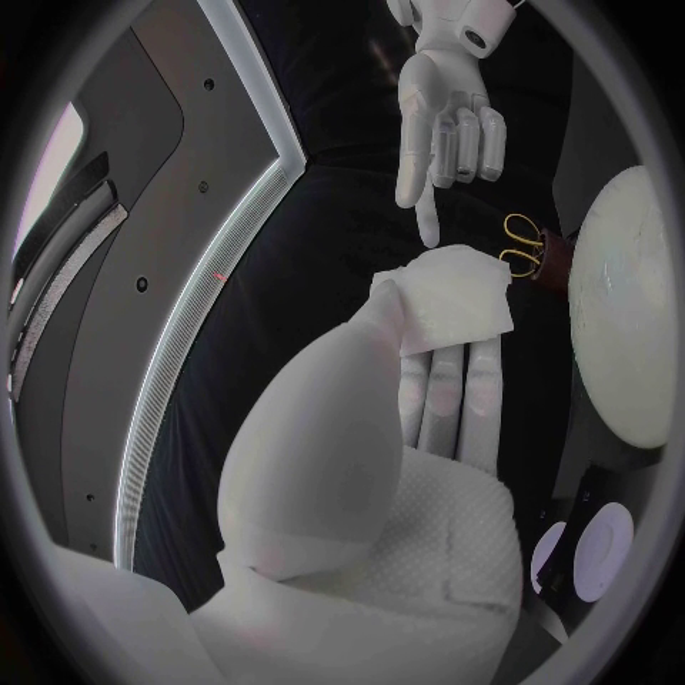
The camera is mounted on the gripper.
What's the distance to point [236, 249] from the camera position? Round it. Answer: Point [236, 249] sits about 109 cm away.
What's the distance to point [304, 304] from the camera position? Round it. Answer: Point [304, 304] sits about 82 cm away.
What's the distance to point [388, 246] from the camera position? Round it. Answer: Point [388, 246] sits about 78 cm away.
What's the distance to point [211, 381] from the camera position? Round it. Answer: Point [211, 381] sits about 86 cm away.
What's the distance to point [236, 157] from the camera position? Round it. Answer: Point [236, 157] sits about 90 cm away.
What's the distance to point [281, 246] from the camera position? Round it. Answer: Point [281, 246] sits about 101 cm away.
